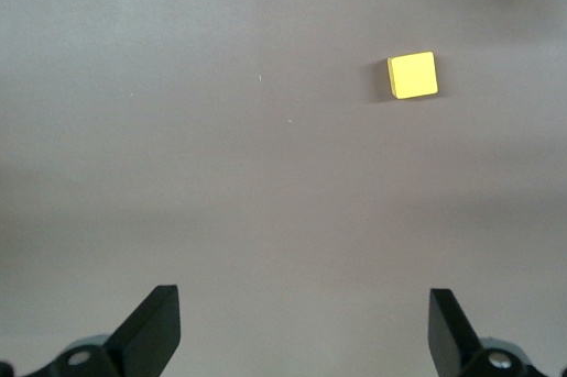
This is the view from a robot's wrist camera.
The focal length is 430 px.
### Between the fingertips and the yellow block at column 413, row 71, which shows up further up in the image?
the yellow block at column 413, row 71

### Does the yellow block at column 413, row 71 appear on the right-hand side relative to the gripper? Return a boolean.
true

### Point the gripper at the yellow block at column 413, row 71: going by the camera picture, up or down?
up

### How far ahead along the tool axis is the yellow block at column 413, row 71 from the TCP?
35.4 centimetres

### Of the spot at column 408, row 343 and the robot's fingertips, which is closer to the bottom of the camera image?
the spot at column 408, row 343

